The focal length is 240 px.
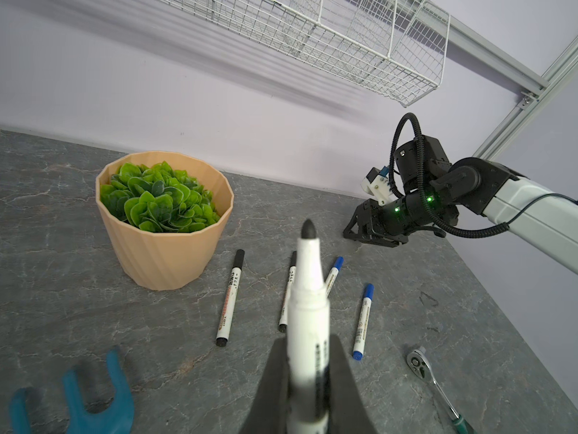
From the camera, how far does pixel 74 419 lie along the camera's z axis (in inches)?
8.42

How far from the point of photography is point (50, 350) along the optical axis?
0.828 feet

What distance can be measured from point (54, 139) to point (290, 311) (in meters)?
0.581

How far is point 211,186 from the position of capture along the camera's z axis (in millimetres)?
338

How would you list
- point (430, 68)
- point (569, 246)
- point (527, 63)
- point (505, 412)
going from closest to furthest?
1. point (569, 246)
2. point (505, 412)
3. point (430, 68)
4. point (527, 63)

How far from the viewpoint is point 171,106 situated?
0.472 meters

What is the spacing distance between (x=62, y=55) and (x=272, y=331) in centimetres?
51.0

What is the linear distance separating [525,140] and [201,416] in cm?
88.0

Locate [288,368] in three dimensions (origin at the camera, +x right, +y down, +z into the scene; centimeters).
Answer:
(0.0, 4.0, 6.9)

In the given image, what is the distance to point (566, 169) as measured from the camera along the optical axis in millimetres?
528

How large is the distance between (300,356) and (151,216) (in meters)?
0.231

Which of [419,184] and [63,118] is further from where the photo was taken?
[63,118]

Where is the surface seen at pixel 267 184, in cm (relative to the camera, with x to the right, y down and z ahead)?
(-4.6, -7.0, 56.3)

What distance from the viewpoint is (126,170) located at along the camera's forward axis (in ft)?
0.909

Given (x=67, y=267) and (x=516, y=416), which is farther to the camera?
(x=516, y=416)

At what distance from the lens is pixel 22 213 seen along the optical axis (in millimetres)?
334

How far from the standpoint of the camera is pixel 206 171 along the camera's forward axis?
0.337 m

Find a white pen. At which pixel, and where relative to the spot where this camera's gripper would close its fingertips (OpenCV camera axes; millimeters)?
[308, 297], offset (1, -30, -29)
